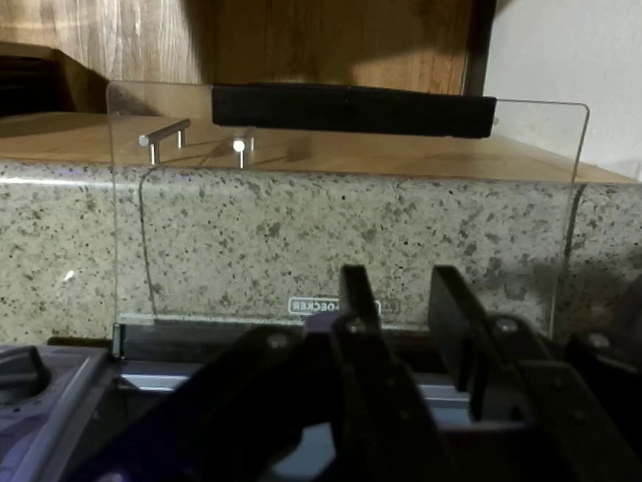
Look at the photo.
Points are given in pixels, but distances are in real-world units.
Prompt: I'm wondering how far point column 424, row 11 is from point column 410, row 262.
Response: 92.8 cm

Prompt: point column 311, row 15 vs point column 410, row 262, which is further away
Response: point column 311, row 15

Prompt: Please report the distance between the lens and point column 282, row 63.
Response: 116.9 cm

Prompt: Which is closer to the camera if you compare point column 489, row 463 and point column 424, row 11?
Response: point column 489, row 463

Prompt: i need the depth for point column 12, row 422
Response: 27.0 cm

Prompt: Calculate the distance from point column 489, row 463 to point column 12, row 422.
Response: 26.4 cm

